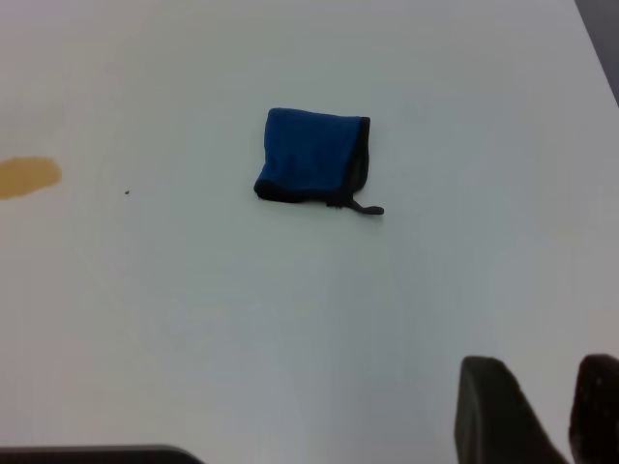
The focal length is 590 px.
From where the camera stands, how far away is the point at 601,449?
0.117 meters

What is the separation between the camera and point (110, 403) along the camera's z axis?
0.477m

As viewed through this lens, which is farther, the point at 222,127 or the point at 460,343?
the point at 222,127

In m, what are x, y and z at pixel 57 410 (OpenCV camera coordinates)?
(-0.197, 0.139, 0.475)

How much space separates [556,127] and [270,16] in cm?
35.3

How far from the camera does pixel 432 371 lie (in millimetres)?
488

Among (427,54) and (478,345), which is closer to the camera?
(478,345)

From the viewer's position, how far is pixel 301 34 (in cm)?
69.8

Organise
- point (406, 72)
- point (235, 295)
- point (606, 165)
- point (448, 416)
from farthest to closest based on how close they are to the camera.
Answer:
point (406, 72), point (606, 165), point (235, 295), point (448, 416)

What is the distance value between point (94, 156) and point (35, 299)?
0.162 m

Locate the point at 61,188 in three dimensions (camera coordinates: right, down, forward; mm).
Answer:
(-240, -48, 585)

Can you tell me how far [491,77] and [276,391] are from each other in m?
0.421

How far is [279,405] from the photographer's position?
1.558 ft

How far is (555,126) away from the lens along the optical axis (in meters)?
0.623

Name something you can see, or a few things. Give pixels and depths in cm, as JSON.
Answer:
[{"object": "rag", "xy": [311, 156], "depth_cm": 58.9}, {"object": "stain", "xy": [26, 178], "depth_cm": 59.2}]

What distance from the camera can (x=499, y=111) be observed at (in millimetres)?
634

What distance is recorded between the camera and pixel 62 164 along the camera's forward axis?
0.600 metres

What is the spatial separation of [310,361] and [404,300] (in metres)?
0.100
